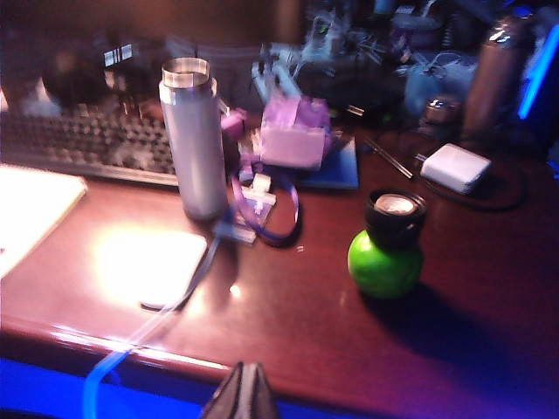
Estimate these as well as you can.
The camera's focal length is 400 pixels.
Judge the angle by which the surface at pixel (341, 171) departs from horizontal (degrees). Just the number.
6
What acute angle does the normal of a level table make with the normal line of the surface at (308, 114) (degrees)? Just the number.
32
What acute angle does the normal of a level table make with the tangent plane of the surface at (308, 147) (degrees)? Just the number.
6
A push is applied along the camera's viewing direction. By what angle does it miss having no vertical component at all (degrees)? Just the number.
39
